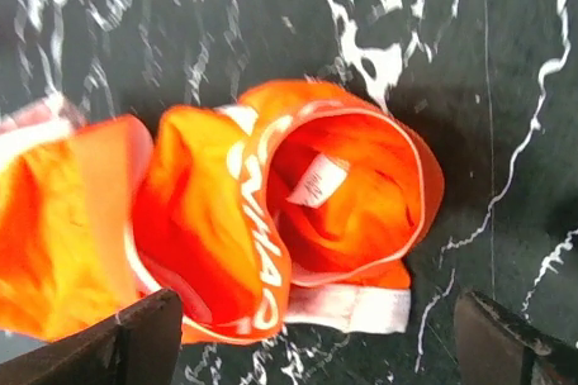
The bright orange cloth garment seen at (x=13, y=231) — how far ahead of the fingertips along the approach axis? Around 8.1 centimetres.
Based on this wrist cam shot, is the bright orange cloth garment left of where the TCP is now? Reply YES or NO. YES.
